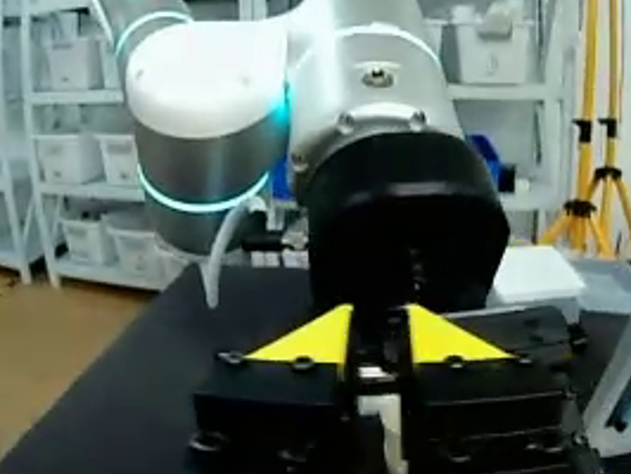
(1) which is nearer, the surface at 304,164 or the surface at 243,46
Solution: surface at 304,164
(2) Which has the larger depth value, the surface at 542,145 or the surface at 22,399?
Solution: surface at 542,145
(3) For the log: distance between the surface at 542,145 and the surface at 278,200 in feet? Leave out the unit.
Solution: 3.9
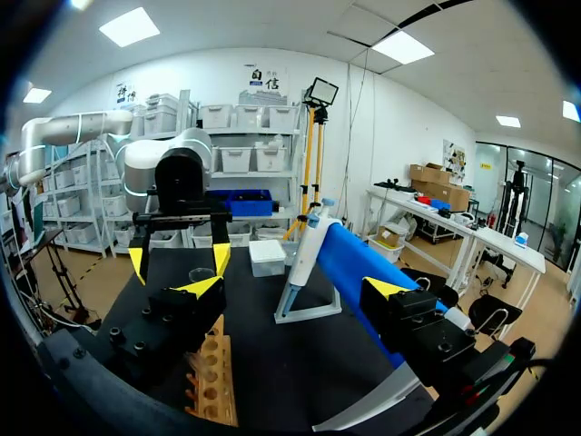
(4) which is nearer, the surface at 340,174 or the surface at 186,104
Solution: surface at 186,104
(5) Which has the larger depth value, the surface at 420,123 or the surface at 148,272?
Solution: surface at 420,123
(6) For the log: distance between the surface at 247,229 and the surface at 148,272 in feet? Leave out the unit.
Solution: 5.4
